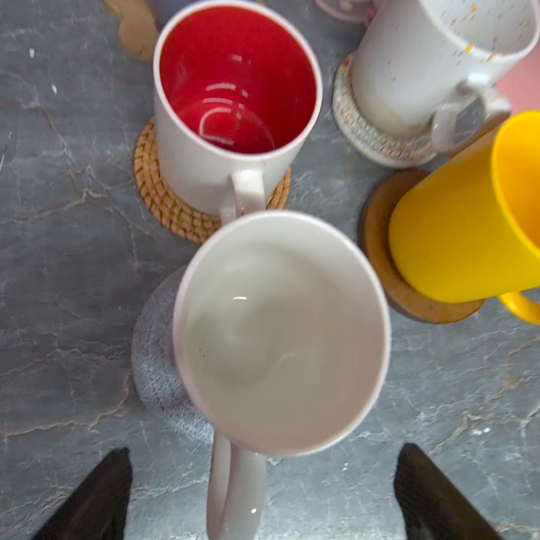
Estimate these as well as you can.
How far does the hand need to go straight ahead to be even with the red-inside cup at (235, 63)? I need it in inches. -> 7.3
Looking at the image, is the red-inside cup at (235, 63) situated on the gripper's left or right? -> left
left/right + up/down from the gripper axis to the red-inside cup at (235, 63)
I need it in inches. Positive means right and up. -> (-0.5, 3.1)
